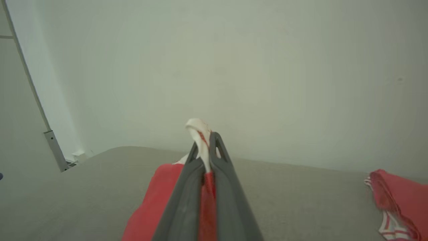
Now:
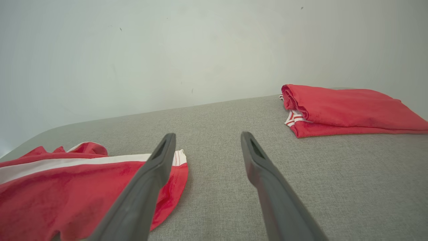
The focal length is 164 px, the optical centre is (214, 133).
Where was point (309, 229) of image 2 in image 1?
on the gripper
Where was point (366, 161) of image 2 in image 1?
out of view
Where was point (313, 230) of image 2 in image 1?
on the gripper
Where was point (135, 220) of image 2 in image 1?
on the gripper
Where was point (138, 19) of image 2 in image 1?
[218, 70]
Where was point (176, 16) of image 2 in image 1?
[254, 72]
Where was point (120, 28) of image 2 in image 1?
[200, 76]
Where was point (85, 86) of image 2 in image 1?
[158, 117]
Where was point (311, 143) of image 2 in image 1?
out of view
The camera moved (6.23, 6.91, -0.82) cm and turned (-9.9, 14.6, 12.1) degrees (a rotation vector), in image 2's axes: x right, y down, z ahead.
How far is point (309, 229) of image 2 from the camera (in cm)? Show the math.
Same point in image 1: it moves with the camera, so can't triangulate
Estimated depth ≈ 5.3 cm
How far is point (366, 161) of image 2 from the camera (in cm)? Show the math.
Same point in image 1: out of view, so can't triangulate
Estimated depth ≈ 21.1 cm
